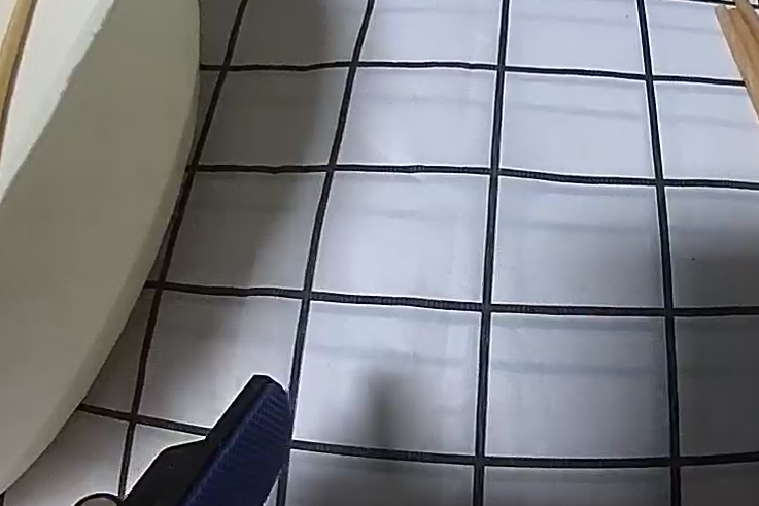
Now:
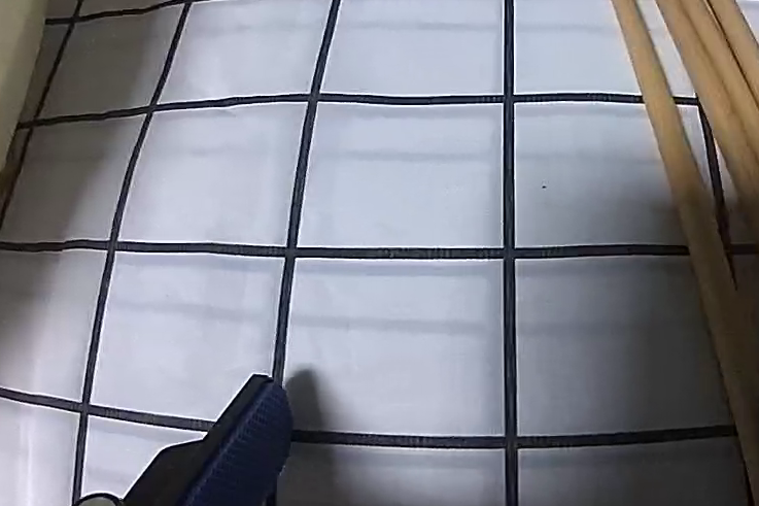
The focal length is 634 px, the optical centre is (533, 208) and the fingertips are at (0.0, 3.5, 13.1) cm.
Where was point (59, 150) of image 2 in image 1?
[229, 198]
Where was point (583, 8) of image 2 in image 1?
[711, 103]
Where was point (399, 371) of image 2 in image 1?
[585, 407]
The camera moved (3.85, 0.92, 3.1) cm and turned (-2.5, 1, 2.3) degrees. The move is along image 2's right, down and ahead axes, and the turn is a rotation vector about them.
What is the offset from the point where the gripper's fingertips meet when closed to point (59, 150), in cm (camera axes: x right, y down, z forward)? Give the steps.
In image 1: (229, 198)
Lens distortion: too large to triangulate
Depth by eye ≈ 13.7 cm
Right of the camera ≈ -13.0 cm
Down from the camera ≈ -1.6 cm
Offset = (right, down, depth) − fingertips = (-13.0, -1.6, 13.7) − (0.0, 3.5, 13.1) = (-13.0, -5.1, 0.6) cm
Between the fingers? no
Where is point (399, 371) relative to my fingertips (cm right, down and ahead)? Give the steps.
In image 1: (585, 407)
Lens distortion: small
With the camera's turn undone = (585, 407) rotated by (2.5, -1, -2.3) degrees = (581, 375)
Disparity in x = 581 − 399 = 182 px
Pixels from centre = 581 − 533 = 48 px
Depth = (focal length × move right − pixels from centre × move ahead) / disparity = (634 × 3.85 − 48 × 3.1) / 182 = (2440.9 − 148.8) / 182 = 2292.1 / 182 = 12.6 cm
Right of the camera ≈ -2.8 cm
Down from the camera ≈ 3.4 cm
Offset = (right, down, depth) − fingertips = (-2.8, 3.4, 12.6) − (0.0, 3.5, 13.1) = (-2.8, -0.1, -0.5) cm
Between the fingers? maybe
